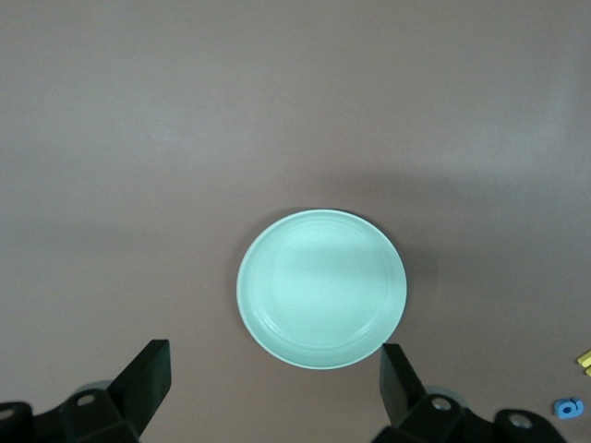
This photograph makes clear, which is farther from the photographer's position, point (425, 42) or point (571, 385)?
point (571, 385)

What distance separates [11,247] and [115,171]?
0.168 m

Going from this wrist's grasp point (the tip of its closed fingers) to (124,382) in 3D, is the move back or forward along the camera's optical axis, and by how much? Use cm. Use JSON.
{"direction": "back", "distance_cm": 4.8}

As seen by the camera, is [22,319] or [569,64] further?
[22,319]

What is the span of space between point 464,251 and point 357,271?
134 mm

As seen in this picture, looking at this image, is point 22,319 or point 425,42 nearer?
point 425,42

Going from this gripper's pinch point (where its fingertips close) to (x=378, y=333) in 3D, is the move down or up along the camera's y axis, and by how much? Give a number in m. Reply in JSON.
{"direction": "down", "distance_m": 0.071}

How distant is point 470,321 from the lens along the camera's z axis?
45.9 centimetres

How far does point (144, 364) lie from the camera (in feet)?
0.417

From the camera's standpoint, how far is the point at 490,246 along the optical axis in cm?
44.0

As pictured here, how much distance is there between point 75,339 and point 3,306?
0.098m

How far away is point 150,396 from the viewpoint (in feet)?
0.432

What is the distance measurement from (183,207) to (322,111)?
0.659 ft

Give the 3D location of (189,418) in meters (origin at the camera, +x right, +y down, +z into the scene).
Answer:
(-0.149, 0.265, 0.486)

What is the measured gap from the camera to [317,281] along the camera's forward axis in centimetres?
44.4

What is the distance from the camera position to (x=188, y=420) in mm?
487

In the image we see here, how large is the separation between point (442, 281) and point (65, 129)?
492 mm

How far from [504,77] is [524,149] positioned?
88 millimetres

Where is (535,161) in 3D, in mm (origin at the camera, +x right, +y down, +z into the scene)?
(281, -77, 421)

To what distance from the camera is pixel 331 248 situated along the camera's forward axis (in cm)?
43.6

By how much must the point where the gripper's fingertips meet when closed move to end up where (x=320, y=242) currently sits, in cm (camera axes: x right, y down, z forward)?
(3.8, -4.2, 27.0)

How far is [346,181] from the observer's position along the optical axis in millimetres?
426

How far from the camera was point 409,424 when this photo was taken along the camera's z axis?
95 millimetres

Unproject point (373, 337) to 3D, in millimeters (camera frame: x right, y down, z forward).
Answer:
(93, 138, 441)

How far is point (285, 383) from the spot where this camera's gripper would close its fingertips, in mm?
345
